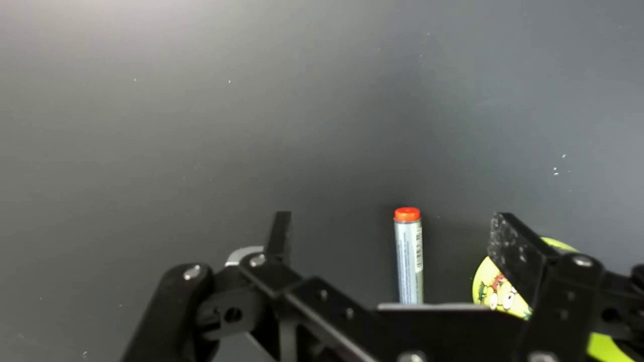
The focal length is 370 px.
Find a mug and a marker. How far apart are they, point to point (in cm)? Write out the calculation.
Mug: at (495, 293), depth ~ 24.9 cm
Marker: at (410, 259), depth ~ 26.5 cm
Gap across the image ~ 5.8 cm
Depth gap = 26.5 - 24.9 = 1.6 cm
Straight-line distance = sqrt(gap across the image**2 + depth gap**2) = sqrt(5.8**2 + 1.6**2) = 6.0 cm
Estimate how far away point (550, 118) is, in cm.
25.3
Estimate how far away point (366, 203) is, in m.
0.277
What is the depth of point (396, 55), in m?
0.254
